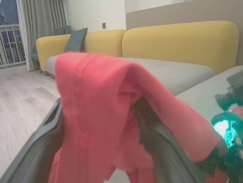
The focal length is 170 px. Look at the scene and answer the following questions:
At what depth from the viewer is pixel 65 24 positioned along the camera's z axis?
390.1cm

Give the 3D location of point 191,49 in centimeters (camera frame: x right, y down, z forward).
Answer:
(61.7, -37.3, 153.2)

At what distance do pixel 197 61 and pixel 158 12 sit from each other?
89.0 cm

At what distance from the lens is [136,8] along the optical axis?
2.640 m

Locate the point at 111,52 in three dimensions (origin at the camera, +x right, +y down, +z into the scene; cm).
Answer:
(-14.9, -54.4, 229.4)

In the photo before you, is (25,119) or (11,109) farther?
(11,109)

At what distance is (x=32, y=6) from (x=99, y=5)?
5.387 ft

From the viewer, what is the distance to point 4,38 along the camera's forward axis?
11.079 feet

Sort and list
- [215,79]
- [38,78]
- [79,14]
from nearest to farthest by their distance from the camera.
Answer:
[215,79], [38,78], [79,14]

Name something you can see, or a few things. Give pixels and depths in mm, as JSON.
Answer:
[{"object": "yellow sofa", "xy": [180, 41], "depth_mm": 1592}]

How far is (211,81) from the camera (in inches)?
37.89

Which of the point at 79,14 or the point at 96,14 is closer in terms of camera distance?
the point at 96,14

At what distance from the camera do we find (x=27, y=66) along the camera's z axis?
3485mm

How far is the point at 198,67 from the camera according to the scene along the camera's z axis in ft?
4.394

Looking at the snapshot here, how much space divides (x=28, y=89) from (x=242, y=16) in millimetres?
2595

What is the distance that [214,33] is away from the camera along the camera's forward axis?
4.474ft

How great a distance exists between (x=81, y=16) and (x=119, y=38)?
1681 millimetres
